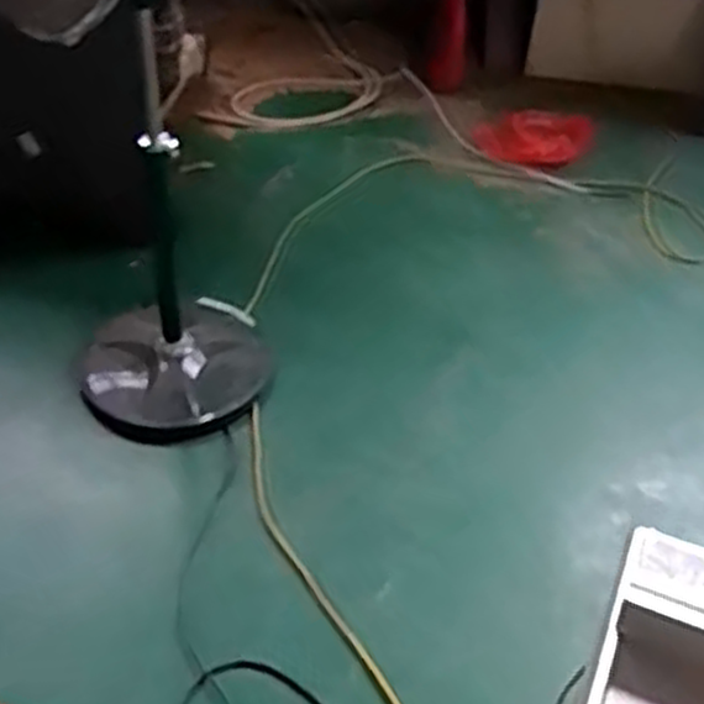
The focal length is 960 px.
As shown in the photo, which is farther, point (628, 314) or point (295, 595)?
point (628, 314)

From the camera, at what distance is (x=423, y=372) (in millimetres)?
2169

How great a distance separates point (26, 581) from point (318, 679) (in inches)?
24.54

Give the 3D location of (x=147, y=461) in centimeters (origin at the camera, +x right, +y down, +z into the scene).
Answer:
(-42.0, 22.4, 193.7)

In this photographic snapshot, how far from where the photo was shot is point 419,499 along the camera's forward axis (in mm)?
1916

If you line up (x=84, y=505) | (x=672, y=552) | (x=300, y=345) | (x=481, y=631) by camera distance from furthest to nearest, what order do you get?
(x=300, y=345) > (x=84, y=505) > (x=481, y=631) > (x=672, y=552)

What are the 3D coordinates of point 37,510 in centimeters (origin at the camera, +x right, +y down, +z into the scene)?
(-63.5, 32.0, 189.1)

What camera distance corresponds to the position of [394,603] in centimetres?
176.4

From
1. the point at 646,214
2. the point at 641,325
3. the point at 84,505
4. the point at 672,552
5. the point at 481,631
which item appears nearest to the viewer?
the point at 672,552

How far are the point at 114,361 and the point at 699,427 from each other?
1.306m

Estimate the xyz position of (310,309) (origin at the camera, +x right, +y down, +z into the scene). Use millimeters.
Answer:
(-101, -100, 2258)

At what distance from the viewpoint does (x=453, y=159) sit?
2888mm

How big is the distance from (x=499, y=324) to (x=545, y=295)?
0.192m

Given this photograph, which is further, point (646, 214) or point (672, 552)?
point (646, 214)

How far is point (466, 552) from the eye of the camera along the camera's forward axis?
1.824 m

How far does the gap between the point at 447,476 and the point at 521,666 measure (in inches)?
16.84

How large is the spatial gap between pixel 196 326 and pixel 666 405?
106.3cm

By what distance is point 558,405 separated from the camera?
215.2cm

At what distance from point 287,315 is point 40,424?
2.059ft

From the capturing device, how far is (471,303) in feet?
7.898

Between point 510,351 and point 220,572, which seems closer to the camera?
point 220,572

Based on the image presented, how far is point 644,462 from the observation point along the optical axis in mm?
2028

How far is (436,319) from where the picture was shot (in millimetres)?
2327
